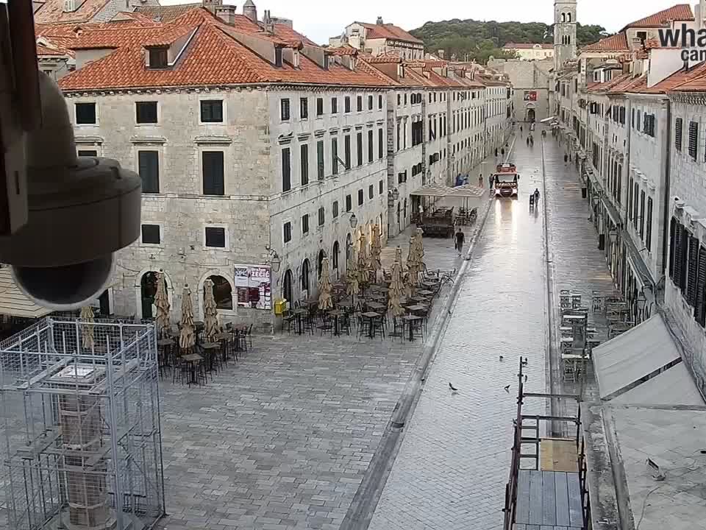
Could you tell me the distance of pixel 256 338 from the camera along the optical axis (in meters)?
25.7

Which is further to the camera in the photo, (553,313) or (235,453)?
(553,313)

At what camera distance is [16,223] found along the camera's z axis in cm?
144

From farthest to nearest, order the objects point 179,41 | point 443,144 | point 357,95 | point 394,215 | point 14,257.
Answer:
point 443,144, point 394,215, point 357,95, point 179,41, point 14,257

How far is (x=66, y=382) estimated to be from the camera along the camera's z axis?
12087 millimetres

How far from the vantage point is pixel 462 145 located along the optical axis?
69854mm

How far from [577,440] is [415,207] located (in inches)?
1520

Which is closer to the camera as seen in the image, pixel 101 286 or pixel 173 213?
pixel 101 286

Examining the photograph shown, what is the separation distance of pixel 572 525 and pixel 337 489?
578 centimetres

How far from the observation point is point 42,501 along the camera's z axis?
509 inches

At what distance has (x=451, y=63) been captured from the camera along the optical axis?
75.2 meters

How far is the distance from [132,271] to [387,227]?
1829 centimetres

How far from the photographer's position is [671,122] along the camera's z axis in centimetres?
1976

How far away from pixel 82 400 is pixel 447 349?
1390 centimetres

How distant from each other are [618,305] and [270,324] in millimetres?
10460

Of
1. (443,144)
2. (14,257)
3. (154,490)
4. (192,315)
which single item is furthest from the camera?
(443,144)

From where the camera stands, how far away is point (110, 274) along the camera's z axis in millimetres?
2182

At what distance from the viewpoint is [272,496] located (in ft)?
49.1

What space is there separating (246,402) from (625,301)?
43.2 feet

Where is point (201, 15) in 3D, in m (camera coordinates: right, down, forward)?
(-5.41, -8.94, 31.12)

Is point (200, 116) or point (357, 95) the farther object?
point (357, 95)

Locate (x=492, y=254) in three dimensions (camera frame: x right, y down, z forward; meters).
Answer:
(6.24, -0.48, 39.51)

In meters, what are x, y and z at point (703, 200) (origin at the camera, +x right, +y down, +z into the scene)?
(5.98, -1.10, 15.20)
